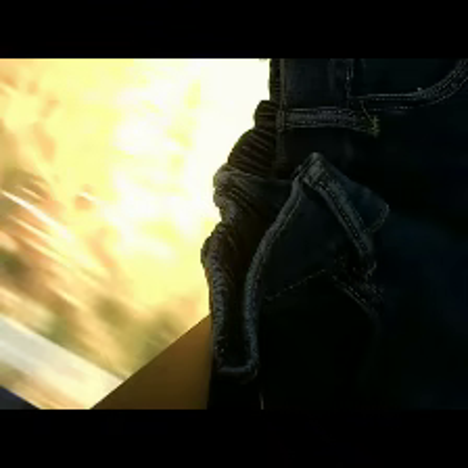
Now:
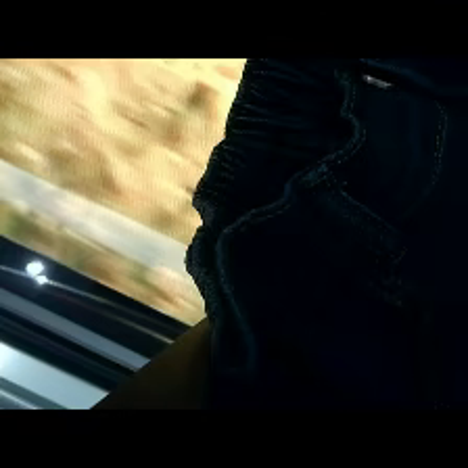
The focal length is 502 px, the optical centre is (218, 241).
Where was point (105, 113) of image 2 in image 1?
[78, 247]
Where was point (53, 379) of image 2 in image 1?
out of view
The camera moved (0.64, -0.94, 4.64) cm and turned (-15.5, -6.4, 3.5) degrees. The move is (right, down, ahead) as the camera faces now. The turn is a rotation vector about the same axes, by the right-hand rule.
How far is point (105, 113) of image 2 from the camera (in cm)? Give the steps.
Same point in image 1: (78, 247)
Lens distortion: small
With the camera's turn undone = (78, 247) rotated by (15.5, 6.4, -3.5) degrees = (130, 117)
Parallax in x = 130 − 105 = 25 px
Pixels from centre = 130 − 218 = -88 px
Depth = (focal length × move right − pixels from centre × move ahead) ÷ parallax = (502 × 0.64 − (-88) × 4.64) ÷ 25 = (321.28 − (-408.32)) ÷ 25 = 729.6 ÷ 25 = 29.2 cm
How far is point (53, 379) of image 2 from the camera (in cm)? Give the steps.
Same point in image 1: out of view, so can't triangulate
Estimated depth ≈ 34.3 cm
